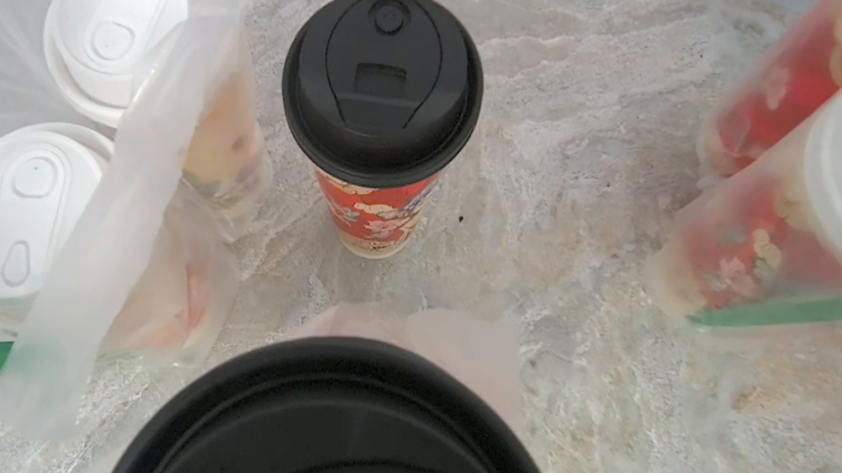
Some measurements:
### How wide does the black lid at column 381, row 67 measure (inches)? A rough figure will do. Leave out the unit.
3

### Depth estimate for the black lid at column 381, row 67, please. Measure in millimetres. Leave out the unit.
243

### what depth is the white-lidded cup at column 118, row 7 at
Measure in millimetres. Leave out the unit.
257

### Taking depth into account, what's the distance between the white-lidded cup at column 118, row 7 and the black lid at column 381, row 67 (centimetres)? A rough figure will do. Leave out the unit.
12

